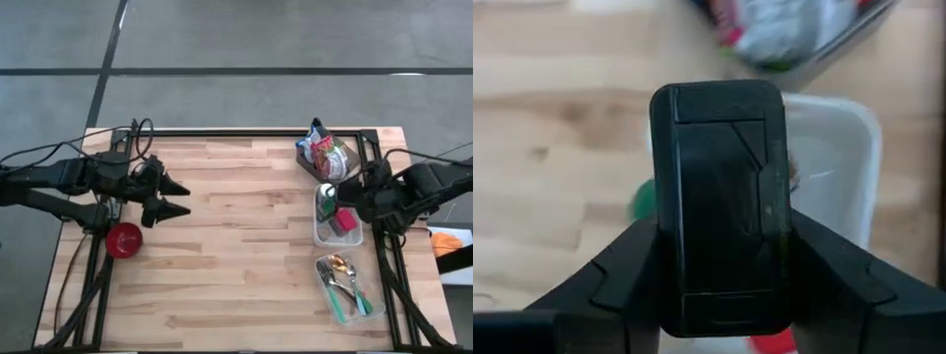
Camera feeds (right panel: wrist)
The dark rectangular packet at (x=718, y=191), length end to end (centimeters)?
Around 6 cm, longest side.

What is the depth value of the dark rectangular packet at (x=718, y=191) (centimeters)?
I'd estimate 9 cm.

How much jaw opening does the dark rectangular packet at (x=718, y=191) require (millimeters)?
Approximately 30 mm.

